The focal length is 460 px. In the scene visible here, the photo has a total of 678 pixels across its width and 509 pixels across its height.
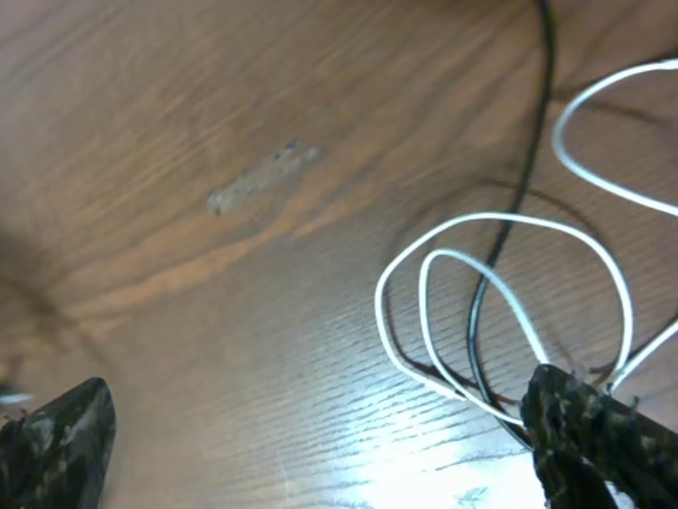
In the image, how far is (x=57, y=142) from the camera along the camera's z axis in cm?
32.6

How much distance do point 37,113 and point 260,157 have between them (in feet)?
0.616

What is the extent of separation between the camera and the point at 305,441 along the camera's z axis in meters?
0.303

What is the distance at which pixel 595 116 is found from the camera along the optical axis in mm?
239

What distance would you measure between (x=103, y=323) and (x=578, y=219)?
32.3cm

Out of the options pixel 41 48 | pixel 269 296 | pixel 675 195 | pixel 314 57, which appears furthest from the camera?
pixel 41 48

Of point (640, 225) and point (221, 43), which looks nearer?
point (640, 225)

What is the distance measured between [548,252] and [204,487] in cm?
28.2

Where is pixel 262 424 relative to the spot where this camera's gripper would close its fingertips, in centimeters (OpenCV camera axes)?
(-4.6, 8.2, 21.6)

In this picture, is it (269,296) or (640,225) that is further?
(269,296)

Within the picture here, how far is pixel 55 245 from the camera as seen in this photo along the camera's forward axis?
33.8cm

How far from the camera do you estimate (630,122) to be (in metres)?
0.236

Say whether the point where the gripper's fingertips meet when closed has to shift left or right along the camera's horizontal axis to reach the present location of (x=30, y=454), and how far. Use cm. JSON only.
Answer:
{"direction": "left", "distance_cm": 4.0}

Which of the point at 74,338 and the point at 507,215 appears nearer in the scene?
the point at 507,215

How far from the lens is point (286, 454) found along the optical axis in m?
0.308

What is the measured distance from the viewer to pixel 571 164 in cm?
24.4

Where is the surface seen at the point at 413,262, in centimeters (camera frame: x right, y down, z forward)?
(4.3, 0.4, 27.1)

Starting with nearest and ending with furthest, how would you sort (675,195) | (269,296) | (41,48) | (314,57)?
(675,195) → (314,57) → (269,296) → (41,48)

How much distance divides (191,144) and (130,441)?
0.756 ft

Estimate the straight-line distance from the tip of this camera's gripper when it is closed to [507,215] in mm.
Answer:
194

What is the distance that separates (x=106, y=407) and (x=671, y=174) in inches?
10.39

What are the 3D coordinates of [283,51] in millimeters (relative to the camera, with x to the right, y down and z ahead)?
(-34, -123, 276)

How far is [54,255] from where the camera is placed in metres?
0.340

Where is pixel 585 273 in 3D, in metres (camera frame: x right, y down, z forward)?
(0.129, 0.010, 0.249)

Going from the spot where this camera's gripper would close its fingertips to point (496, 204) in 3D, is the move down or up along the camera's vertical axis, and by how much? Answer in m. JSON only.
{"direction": "up", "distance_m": 0.062}

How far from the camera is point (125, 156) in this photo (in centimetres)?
31.3

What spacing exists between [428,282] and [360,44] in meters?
0.142
